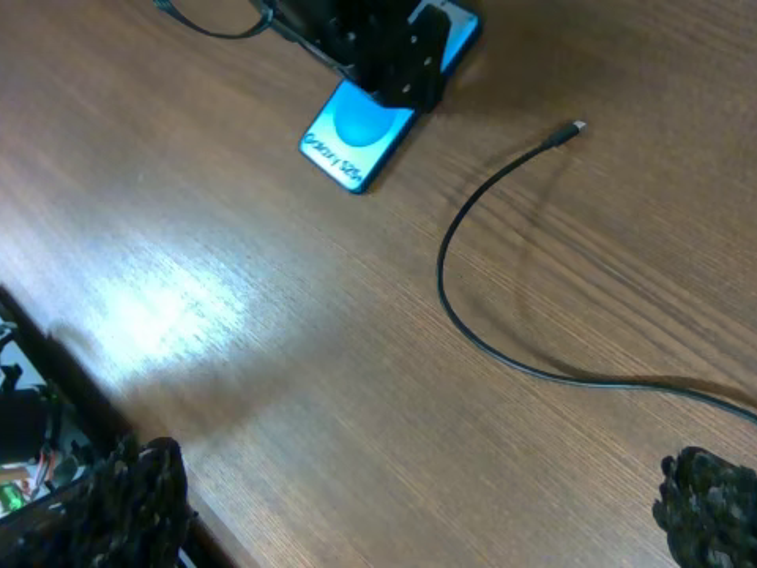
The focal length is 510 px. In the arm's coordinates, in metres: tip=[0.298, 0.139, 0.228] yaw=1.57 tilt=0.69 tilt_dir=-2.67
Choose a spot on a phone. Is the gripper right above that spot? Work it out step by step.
Phone: at (354, 134)
Where the gripper would land: (570, 403)
Offset right in the picture ~ -0.151 m
Offset up in the picture ~ 0.198 m
Picture right, in the arm's axes = (cos(yaw), sin(yaw)) = (cos(1.57), sin(1.57)) = (0.001, 1.000)
Picture up, in the arm's axes = (-sin(yaw), cos(yaw)) = (-1.000, 0.001)
Move = offset right * picture right + offset up * picture up = -0.151 * (0.001, 1.000) + 0.198 * (-1.000, 0.001) = (-0.198, -0.151) m
New position = tip + move = (0.298, 0.139) + (-0.198, -0.151) = (0.100, -0.012) m
Length of the move = sqrt((-0.198)**2 + (-0.151)**2) = 0.249 m
Lined up (within 0.02 m)? 0.249 >= 0.02, so no
